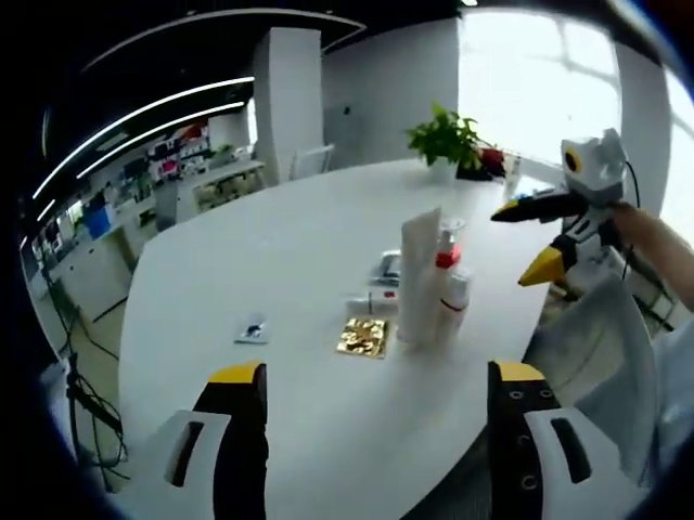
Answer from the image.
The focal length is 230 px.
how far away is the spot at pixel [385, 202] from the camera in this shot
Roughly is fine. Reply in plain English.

I'd estimate 755 mm.

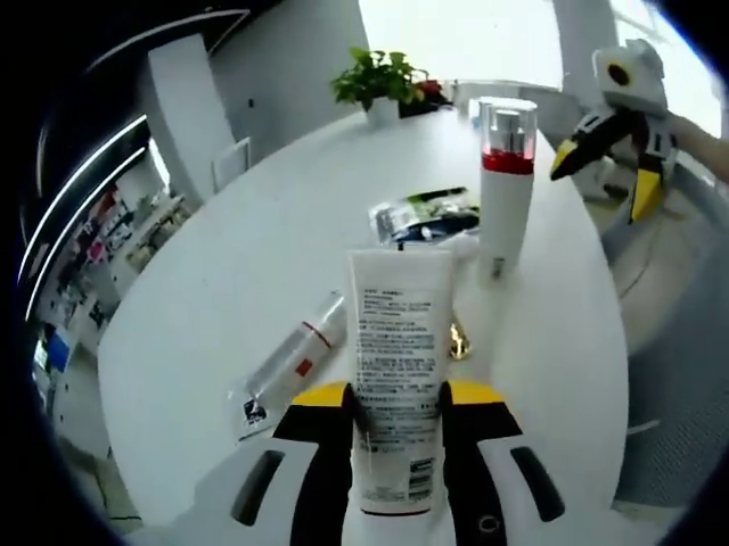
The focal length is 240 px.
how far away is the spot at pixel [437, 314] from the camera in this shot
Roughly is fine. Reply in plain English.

I'd estimate 103 mm.

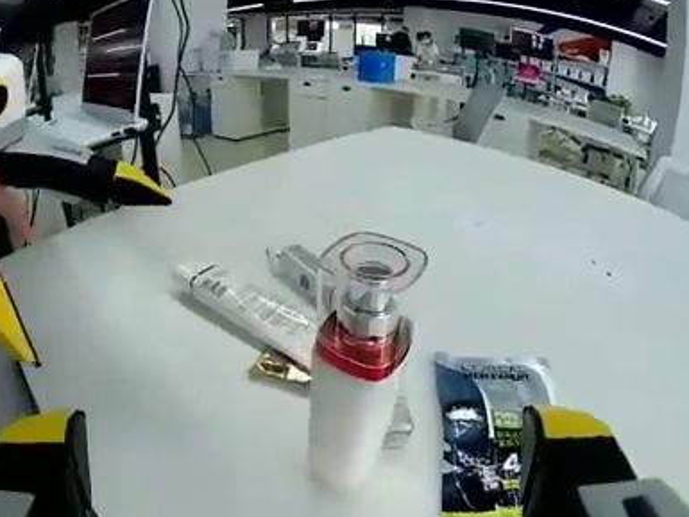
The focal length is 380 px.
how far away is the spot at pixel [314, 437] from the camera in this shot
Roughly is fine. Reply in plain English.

I'd estimate 196 mm.

